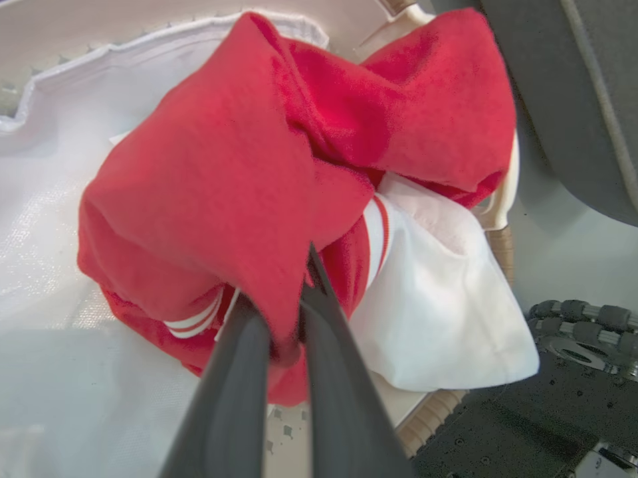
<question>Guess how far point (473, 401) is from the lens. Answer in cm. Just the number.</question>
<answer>35.6</answer>
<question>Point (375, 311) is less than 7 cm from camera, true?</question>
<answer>no</answer>
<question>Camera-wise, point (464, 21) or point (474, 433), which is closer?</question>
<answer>point (464, 21)</answer>
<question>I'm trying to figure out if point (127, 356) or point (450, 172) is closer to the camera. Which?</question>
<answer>point (450, 172)</answer>
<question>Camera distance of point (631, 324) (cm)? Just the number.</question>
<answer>30.7</answer>
